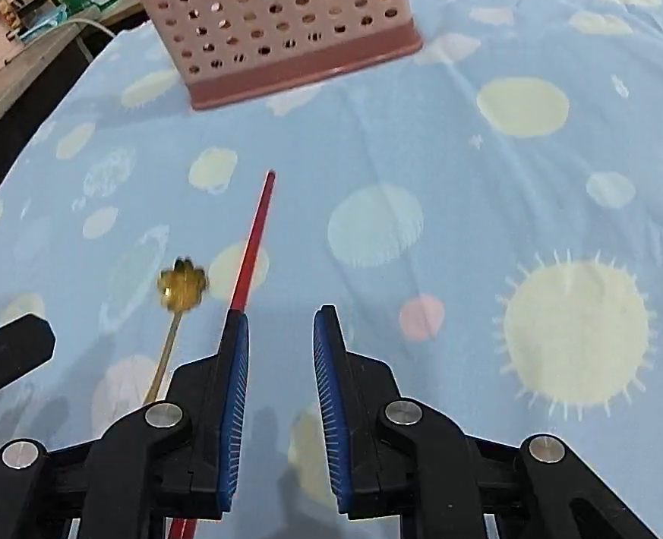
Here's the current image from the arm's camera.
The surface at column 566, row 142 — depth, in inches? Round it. Approximately 8 in
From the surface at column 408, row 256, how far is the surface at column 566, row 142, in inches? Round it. Approximately 4 in
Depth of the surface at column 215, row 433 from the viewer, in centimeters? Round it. Approximately 8 cm
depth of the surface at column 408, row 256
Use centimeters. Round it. Approximately 21 cm
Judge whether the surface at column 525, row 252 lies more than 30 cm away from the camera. No
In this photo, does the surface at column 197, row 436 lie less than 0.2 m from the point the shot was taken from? Yes
